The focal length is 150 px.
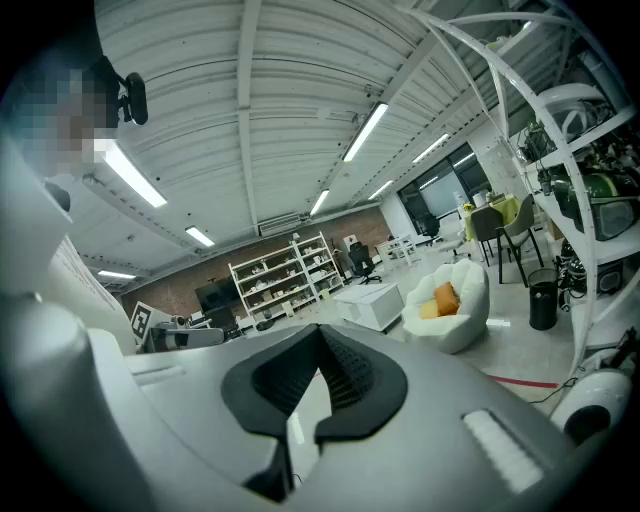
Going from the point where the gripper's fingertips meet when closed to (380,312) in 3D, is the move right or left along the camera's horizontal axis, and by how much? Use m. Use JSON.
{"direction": "right", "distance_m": 0.658}

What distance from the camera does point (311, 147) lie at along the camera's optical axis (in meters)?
2.314

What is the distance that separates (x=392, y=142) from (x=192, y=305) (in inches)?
272.74

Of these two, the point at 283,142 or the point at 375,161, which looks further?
the point at 375,161

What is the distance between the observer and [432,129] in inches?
97.00

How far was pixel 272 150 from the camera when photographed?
2.034 m

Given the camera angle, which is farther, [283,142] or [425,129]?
[425,129]

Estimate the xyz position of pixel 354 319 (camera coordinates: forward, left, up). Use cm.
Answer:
(195.0, -47.1, -98.9)

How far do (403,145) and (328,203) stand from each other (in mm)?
2942

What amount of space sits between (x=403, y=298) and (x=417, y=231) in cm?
434.0

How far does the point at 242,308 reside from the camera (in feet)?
13.051

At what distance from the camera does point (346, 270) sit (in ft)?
17.139

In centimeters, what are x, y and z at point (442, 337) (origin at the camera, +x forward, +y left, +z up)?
(74.8, -80.6, -59.1)

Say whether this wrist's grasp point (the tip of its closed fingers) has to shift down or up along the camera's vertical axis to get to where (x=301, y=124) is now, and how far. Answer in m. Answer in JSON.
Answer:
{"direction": "up", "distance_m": 1.802}

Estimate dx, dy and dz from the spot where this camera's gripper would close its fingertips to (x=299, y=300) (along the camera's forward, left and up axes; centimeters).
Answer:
(427.0, 63.0, -152.2)

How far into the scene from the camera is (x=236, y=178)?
2.220 m

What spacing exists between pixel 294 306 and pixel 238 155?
3850 millimetres

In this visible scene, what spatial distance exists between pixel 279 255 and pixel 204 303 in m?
2.641

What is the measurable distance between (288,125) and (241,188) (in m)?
1.435

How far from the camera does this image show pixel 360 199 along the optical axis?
5.440 metres

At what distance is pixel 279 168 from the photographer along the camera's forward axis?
2.502 metres

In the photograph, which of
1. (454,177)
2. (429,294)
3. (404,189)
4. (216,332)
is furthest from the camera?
(404,189)

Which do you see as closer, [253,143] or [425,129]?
[253,143]

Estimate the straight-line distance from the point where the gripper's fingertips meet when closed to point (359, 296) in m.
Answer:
1.932

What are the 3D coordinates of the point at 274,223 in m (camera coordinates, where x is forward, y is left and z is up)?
(4.351, 1.375, 0.742)

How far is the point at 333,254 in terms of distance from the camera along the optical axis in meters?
5.192

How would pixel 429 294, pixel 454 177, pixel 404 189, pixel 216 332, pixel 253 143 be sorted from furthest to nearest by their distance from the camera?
pixel 404 189, pixel 454 177, pixel 253 143, pixel 429 294, pixel 216 332
